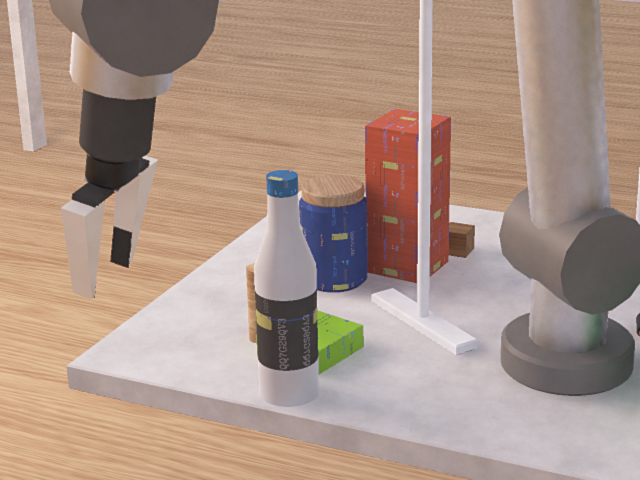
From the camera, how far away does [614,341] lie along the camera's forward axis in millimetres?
1359

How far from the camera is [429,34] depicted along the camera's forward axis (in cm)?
135.1

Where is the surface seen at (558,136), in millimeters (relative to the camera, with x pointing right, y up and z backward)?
(221, 96, -1245)

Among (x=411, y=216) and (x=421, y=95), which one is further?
(x=411, y=216)

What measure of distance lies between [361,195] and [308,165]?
93.49 inches

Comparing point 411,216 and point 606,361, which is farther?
point 411,216

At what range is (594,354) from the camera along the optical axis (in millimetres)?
1334

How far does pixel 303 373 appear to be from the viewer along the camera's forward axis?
131.0 cm

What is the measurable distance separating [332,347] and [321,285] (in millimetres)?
182

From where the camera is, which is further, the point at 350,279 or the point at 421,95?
the point at 350,279

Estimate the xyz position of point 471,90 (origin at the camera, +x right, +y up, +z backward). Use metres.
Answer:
(0.518, 0.511, -4.587)

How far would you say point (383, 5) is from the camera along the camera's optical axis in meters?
5.824

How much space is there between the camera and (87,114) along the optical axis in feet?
3.414

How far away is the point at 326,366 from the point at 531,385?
0.210 m

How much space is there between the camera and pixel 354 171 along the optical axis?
3.850 m

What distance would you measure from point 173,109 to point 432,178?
9.790 ft

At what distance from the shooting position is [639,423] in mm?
1277

